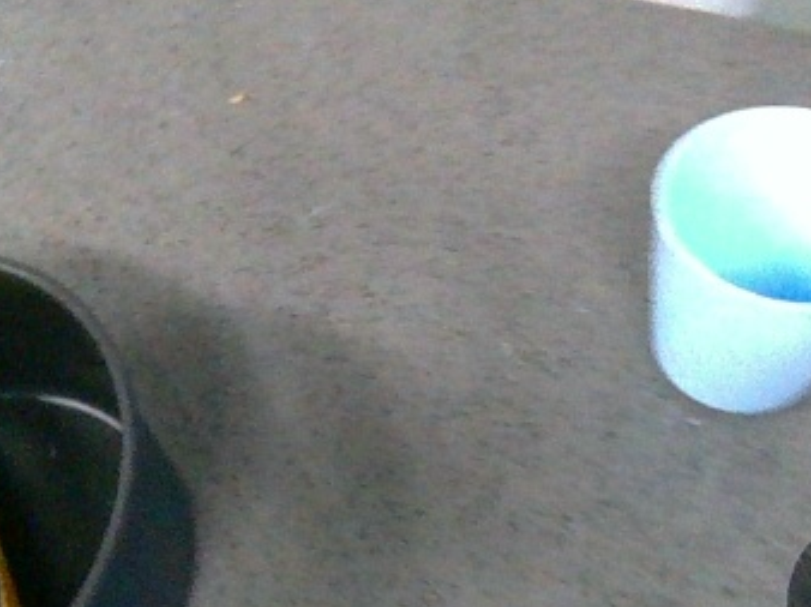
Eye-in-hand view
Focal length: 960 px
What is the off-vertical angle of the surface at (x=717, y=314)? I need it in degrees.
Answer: 10
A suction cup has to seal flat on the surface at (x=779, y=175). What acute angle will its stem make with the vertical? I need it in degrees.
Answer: 69
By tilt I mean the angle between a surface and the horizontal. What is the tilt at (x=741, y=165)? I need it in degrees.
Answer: 69
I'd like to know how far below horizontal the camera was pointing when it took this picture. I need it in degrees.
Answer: 54
